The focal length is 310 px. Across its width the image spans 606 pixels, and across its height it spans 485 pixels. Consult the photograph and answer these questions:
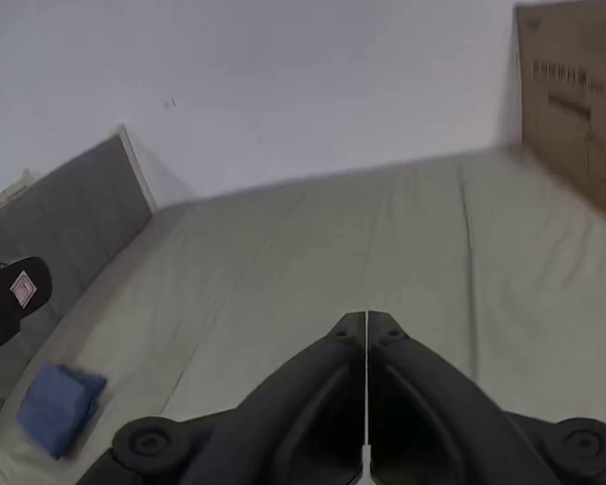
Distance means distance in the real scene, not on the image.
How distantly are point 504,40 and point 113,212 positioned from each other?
1505 millimetres

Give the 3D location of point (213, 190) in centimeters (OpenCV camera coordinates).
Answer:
(-35.5, -19.2, 120.1)

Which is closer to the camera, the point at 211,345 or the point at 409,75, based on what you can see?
the point at 211,345

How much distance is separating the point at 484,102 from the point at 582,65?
0.432 metres

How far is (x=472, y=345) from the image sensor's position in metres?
0.414

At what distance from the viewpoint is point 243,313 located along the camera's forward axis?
24.79 inches

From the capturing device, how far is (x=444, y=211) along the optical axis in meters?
0.708

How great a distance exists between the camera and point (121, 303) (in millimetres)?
762

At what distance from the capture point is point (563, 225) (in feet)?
1.709

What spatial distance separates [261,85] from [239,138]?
208 mm

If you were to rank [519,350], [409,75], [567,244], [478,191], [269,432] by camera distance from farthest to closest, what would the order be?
[409,75]
[478,191]
[567,244]
[519,350]
[269,432]

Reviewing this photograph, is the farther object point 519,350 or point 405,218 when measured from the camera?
point 405,218

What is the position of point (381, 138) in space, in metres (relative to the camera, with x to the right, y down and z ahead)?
(0.261, -0.347, 0.983)

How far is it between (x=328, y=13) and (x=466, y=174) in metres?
0.657

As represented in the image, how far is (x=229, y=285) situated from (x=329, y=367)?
659 mm

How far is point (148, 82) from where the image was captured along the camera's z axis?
980 millimetres

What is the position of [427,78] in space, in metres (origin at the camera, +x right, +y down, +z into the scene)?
(0.385, -0.517, 0.836)

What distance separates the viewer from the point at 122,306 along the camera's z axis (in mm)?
751

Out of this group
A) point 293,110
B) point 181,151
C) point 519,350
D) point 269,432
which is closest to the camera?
point 269,432

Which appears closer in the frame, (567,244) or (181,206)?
(567,244)

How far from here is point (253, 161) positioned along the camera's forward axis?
110.6 cm

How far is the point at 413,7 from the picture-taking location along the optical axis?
0.712 meters

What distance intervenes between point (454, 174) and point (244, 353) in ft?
2.465
